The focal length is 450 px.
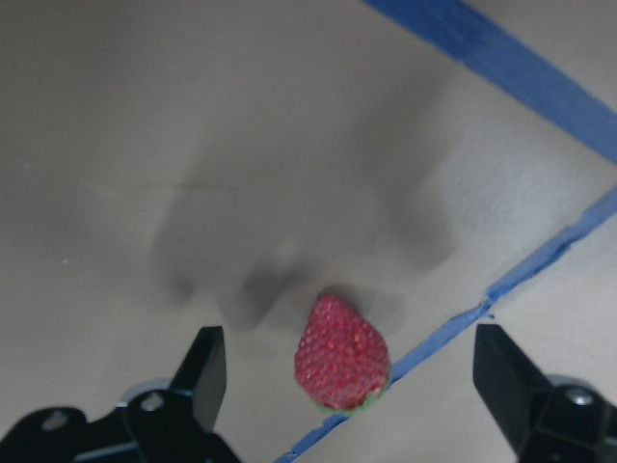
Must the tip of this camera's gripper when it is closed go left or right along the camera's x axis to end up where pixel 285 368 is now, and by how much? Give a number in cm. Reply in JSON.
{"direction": "left", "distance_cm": 2.3}

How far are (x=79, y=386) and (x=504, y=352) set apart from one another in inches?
6.13

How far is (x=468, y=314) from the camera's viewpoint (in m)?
0.164

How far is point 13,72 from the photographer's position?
0.297 feet

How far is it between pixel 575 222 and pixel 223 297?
111mm

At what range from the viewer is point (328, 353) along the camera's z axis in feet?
0.455

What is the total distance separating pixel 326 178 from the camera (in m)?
0.115

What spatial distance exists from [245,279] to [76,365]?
7.8 centimetres

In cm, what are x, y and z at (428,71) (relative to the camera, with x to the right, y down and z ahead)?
(2.5, -3.4, 9.8)

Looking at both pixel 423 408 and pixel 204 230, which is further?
pixel 423 408

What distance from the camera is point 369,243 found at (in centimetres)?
13.4

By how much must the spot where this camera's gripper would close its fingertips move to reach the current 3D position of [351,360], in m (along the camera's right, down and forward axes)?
(-0.001, 0.001, -0.022)

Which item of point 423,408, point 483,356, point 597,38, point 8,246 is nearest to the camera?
point 597,38

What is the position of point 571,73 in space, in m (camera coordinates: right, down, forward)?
(0.058, -0.035, 0.101)

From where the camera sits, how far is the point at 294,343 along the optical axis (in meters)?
0.168

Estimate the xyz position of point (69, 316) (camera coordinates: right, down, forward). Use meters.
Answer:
(-0.079, 0.028, 0.145)

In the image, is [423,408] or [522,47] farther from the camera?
[423,408]

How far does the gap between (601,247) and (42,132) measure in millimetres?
161

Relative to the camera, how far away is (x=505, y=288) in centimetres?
15.5

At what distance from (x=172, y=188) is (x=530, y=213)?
0.100 m

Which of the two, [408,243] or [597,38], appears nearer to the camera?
[597,38]

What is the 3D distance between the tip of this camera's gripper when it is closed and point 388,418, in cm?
8.6

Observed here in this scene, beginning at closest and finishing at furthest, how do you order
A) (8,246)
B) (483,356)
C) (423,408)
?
(8,246), (483,356), (423,408)

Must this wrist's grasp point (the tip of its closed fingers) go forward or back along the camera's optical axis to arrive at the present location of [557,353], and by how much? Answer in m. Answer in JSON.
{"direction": "forward", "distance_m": 0.031}

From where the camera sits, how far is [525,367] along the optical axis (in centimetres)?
11.8

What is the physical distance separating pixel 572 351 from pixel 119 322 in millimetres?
180

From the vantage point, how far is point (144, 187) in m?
0.112
